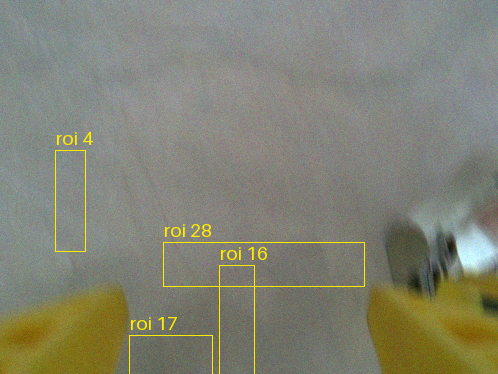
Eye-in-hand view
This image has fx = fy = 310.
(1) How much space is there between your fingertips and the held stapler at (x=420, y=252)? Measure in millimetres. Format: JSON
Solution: {"answer_mm": 123}
